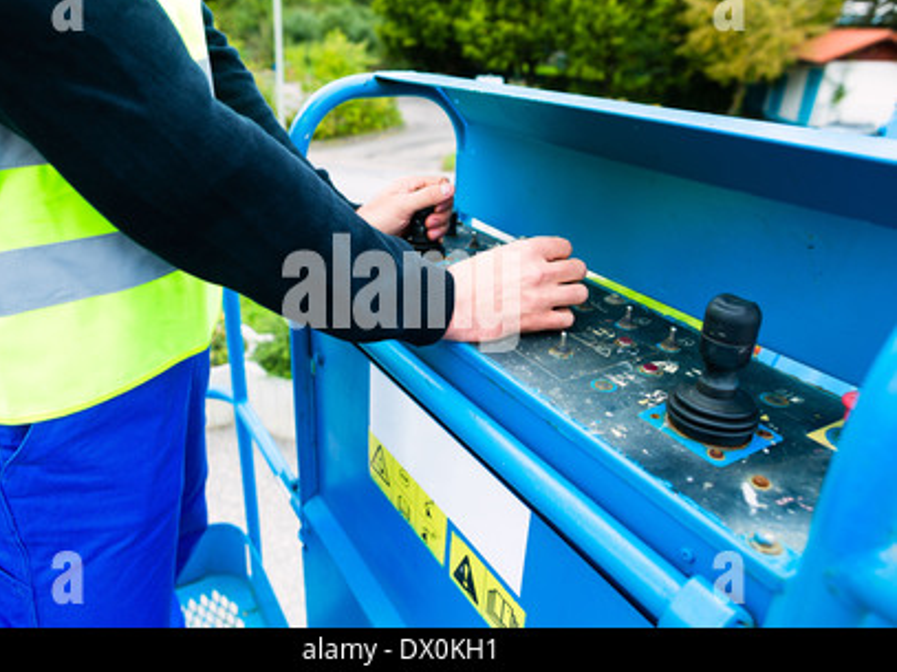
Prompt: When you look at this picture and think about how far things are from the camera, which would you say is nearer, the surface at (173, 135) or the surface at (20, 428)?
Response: The surface at (173, 135)

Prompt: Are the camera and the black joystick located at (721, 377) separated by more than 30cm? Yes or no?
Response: Yes

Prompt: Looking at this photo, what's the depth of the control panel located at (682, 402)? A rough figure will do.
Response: 72cm

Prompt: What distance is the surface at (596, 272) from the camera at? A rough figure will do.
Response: 107cm

